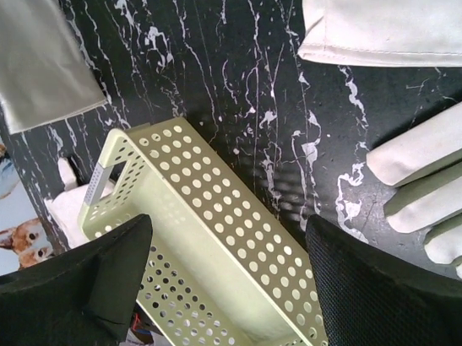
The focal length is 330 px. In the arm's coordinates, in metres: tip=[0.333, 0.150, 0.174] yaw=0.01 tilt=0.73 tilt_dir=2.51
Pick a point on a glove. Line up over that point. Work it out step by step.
Glove: pixel (445, 163)
Going straight down, the gripper lands at: (346, 132)
Error right in the image ≈ 0.072 m
Error up in the image ≈ -0.006 m
Image right, in the arm's axes = (cos(yaw), sin(yaw)) = (cos(0.01), sin(0.01)) = (1.000, 0.010)
Image up, in the arm's axes = (-sin(yaw), cos(yaw)) = (-0.010, 1.000)
Move = error right · image right + error up · image up = 0.072 · (1.000, 0.010) + (-0.006) · (-0.010, 1.000) = (0.072, -0.005) m
New position = tip + move = (0.333, 0.150) + (0.072, -0.005) = (0.405, 0.145) m
Distance to move = √(0.072² + (-0.005)²) = 0.072 m
Already lined up (within 0.02 m)? 0.072 ≥ 0.02, so no
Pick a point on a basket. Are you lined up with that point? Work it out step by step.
Basket: pixel (229, 291)
Going straight down, the gripper lands at: (346, 132)
Error right in the image ≈ -0.117 m
Error up in the image ≈ -0.242 m
Image right, in the arm's axes = (cos(yaw), sin(yaw)) = (cos(0.01), sin(0.01)) = (1.000, 0.010)
Image up, in the arm's axes = (-sin(yaw), cos(yaw)) = (-0.010, 1.000)
Move = error right · image right + error up · image up = -0.117 · (1.000, 0.010) + (-0.242) · (-0.010, 1.000) = (-0.115, -0.243) m
New position = tip + move = (0.333, 0.150) + (-0.115, -0.243) = (0.218, -0.093) m
Distance to move = √((-0.115)² + (-0.243)²) = 0.269 m
Lined up (within 0.02 m)? 0.269 ≥ 0.02, so no
